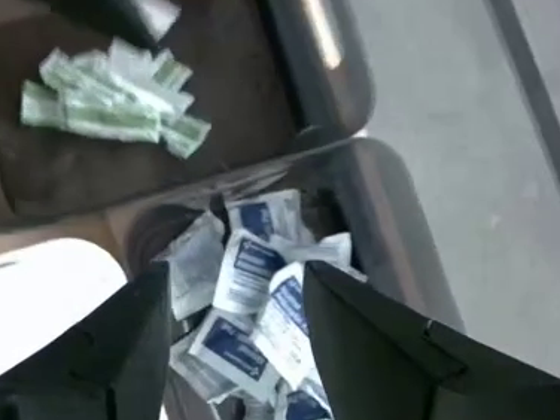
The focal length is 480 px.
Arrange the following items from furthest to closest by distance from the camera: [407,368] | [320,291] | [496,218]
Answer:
[496,218]
[320,291]
[407,368]

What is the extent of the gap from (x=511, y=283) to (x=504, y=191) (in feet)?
0.83

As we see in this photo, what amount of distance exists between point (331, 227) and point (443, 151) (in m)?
1.18

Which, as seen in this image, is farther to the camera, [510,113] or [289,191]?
[510,113]

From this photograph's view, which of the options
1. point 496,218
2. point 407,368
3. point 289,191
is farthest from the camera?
point 496,218

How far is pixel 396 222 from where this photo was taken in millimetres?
261

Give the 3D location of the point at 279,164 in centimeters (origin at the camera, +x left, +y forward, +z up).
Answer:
(0.1, 23.2, 2.1)

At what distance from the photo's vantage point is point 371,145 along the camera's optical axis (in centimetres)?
24.2

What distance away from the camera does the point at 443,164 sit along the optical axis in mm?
1388

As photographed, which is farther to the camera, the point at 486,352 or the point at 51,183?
the point at 51,183

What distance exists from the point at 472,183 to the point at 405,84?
327 millimetres

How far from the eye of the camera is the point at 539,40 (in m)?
1.55

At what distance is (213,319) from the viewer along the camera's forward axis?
26.5cm

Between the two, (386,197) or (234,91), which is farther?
(234,91)

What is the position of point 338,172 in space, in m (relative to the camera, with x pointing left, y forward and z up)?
(-0.030, 0.267, 0.020)

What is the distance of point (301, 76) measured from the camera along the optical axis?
0.29 meters

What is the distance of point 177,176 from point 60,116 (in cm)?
7.5

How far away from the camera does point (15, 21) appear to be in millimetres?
262

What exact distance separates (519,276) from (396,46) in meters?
0.71

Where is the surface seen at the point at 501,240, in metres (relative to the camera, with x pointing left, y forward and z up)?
(-0.590, 1.423, -0.082)

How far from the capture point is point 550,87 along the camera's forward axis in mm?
1546

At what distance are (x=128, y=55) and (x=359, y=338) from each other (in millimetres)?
244

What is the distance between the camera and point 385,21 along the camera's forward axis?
1381 mm
